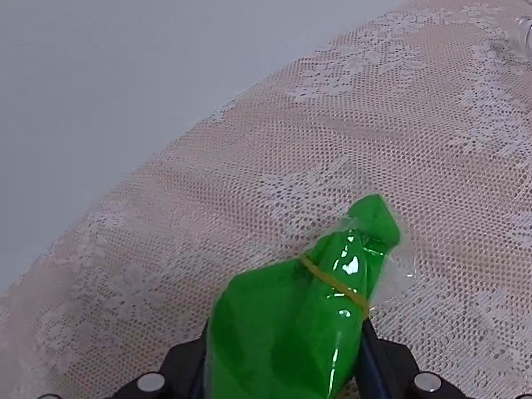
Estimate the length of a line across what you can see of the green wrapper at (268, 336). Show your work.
True size ≈ 4.4 cm
Opposite edges: (207, 323), (357, 355)
Apparent size = √((357 - 207)² + (355 - 323)²) = 153 px
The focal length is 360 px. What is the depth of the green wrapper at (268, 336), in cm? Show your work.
Distance = focal length · true size / apparent size = 360 · 4.4 / 153 = 10.4 cm
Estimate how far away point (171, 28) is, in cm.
14.7
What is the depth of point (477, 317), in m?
0.119
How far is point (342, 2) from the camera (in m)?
0.192
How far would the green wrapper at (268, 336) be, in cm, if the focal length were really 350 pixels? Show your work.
Distance = focal length · true size / apparent size = 350 · 4.4 / 153 = 10.1 cm
